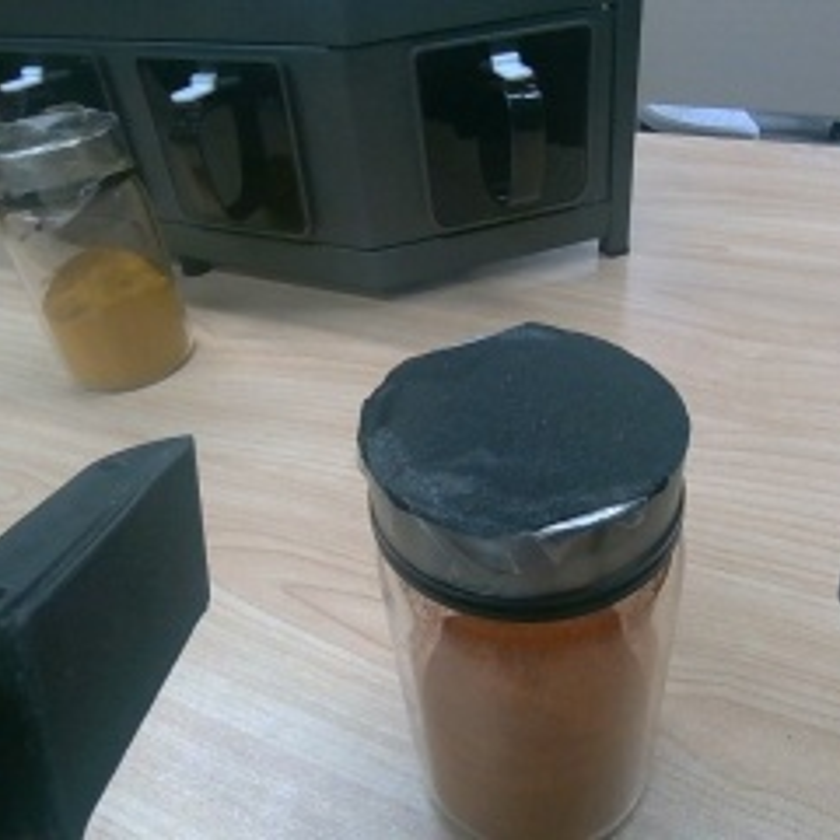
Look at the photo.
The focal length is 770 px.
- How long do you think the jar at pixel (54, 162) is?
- That's around 10.8 cm.
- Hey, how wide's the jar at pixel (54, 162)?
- Approximately 5.2 cm.
